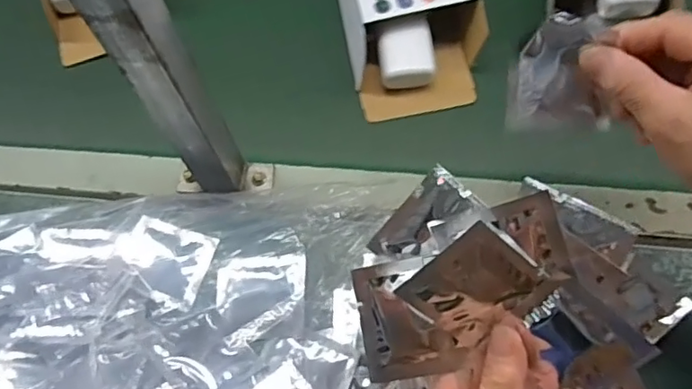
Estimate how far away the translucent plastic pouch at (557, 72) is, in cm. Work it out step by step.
Edges: (557, 12), (557, 129)
Real span ≈ 7.3 cm
Span in the image = 129 − 12 = 117 px
Focal length ≈ 570 px
Depth = focal length × real span ÷ span in the image = 570 × 7.3 ÷ 117 = 35.6 cm
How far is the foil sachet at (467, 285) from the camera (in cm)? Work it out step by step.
Edges: (432, 324), (522, 249)
Real span ≈ 6.4 cm
Span in the image = √((522 − 432)² + (324 − 249)²) = 117 px
Depth = focal length × real span ÷ span in the image = 570 × 6.4 ÷ 117 = 31.2 cm
